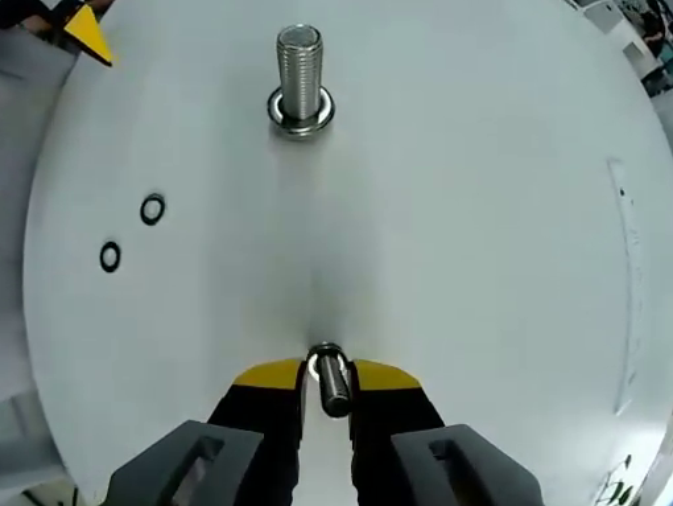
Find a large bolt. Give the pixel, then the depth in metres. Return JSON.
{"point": [300, 75], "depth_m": 0.101}
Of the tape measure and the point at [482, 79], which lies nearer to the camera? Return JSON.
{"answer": null}
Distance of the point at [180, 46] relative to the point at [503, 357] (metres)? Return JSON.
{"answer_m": 0.326}
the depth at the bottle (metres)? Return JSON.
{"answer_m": null}
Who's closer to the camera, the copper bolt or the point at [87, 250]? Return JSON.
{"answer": null}
